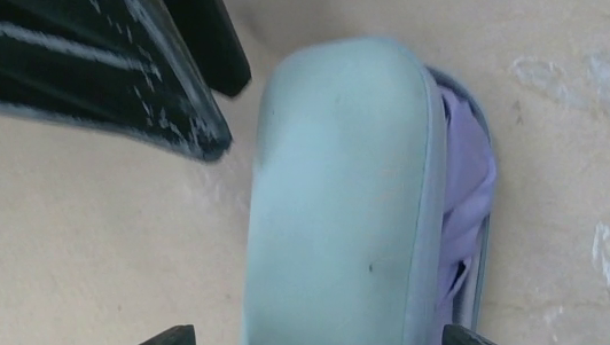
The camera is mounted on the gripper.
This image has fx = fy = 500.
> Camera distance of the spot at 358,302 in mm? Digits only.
142
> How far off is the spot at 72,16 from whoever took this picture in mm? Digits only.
127
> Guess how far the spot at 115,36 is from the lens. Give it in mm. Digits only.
130
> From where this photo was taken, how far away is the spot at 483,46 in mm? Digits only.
206
